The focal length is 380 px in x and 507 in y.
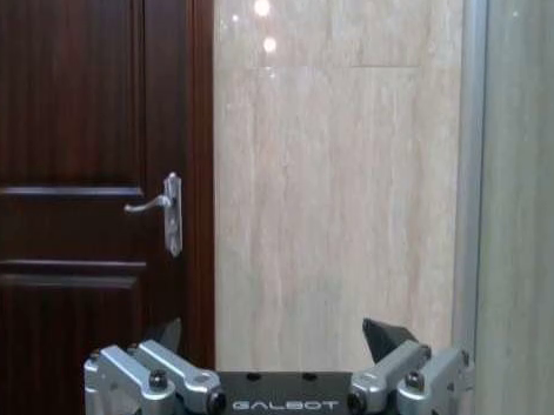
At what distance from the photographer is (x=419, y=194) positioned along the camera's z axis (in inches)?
31.29

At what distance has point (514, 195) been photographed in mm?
775

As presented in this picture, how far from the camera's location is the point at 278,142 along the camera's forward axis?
788mm

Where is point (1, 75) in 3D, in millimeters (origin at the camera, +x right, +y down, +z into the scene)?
(-666, -239, 875)

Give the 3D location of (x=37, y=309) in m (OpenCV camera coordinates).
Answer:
(-0.599, 0.191, 0.912)

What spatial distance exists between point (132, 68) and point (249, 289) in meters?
0.475

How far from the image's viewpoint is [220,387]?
0.127m

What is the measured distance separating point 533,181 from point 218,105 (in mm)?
640

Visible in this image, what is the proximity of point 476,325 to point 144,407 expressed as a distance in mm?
794

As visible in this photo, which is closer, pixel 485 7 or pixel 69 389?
pixel 485 7

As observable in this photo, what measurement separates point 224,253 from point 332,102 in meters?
0.323

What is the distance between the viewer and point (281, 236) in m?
0.800

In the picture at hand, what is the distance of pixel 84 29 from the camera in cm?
87.0

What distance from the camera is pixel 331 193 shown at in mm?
794

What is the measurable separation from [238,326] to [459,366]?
0.692m

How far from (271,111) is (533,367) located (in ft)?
2.159

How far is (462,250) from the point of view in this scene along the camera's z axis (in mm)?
773

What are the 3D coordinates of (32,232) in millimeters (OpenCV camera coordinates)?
(-603, 45, 899)

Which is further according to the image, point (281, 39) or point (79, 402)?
point (79, 402)

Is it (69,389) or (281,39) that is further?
(69,389)

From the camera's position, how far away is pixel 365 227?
2.621 feet
